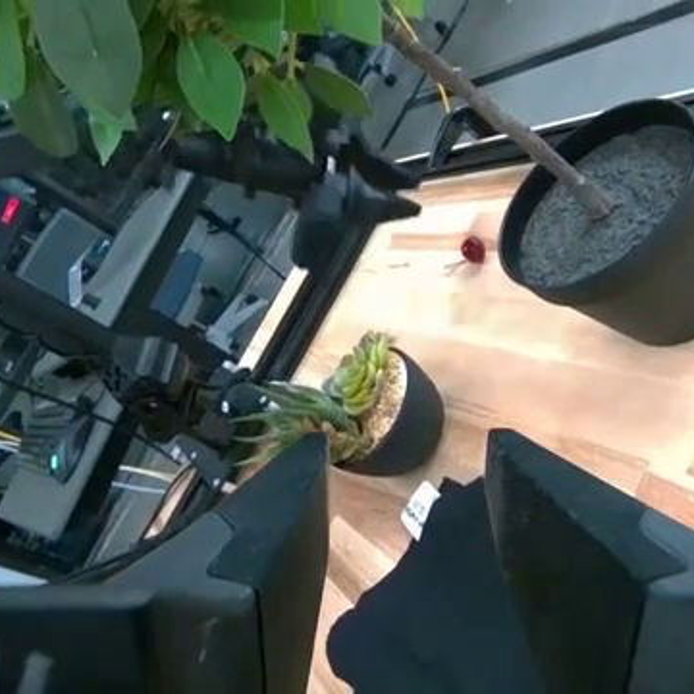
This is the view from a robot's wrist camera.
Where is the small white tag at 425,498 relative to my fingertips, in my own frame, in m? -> right: 0.038 / down: 0.208 / forward: 0.294
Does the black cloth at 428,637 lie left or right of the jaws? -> right
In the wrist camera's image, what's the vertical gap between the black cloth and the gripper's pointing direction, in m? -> down: 0.236
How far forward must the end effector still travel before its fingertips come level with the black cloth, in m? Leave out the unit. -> 0.192
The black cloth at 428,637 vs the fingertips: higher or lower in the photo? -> lower
